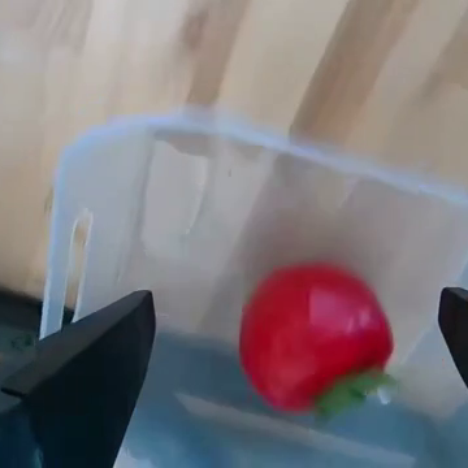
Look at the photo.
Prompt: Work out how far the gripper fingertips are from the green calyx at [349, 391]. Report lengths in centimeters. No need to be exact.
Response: About 7 cm straight-line.

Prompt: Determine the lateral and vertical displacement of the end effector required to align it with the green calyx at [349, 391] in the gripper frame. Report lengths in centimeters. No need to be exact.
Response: It's 3 cm right and 6 cm down.

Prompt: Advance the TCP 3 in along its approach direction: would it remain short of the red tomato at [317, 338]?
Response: no

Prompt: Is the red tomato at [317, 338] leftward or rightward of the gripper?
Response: Looks like right.

